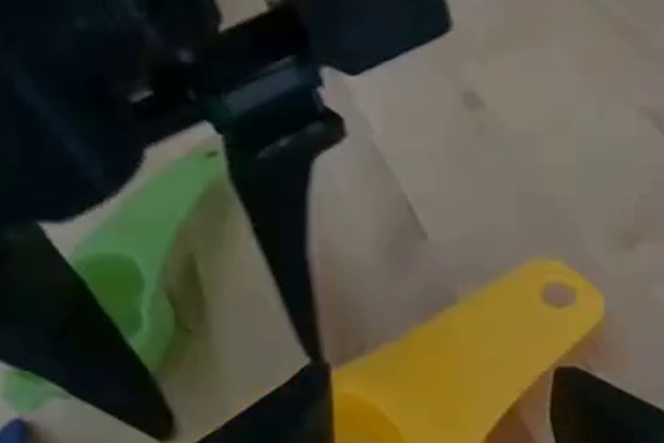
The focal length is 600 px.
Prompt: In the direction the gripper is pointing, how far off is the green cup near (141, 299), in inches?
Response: 4.3 in from the fingertips.

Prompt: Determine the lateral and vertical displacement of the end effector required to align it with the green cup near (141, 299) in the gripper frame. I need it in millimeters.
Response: Go 107 mm to the left and 21 mm down.

